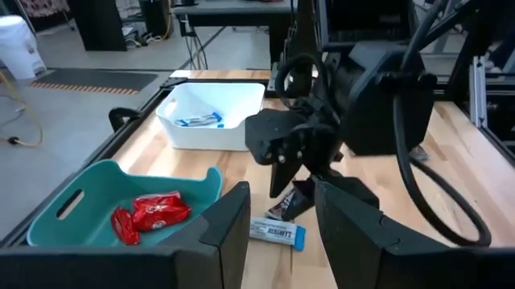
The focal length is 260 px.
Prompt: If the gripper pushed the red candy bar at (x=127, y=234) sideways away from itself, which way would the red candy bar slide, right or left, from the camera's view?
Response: left

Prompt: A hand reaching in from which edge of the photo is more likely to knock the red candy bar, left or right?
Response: left

